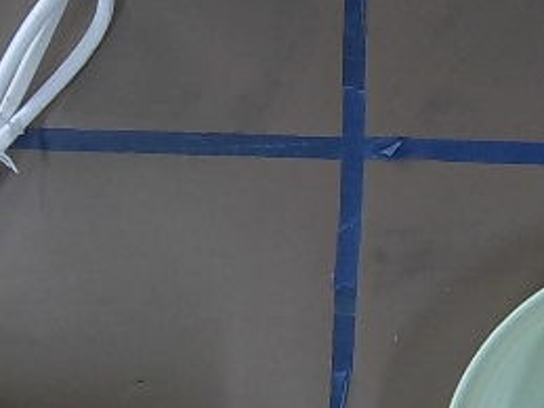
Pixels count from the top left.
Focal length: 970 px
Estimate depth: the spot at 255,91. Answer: Approximately 0.435 m
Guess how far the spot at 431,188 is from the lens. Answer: Approximately 0.433 m
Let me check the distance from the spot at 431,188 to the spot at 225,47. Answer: Approximately 0.110 m
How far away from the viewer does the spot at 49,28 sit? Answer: Approximately 0.431 m
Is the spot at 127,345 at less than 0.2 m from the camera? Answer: No
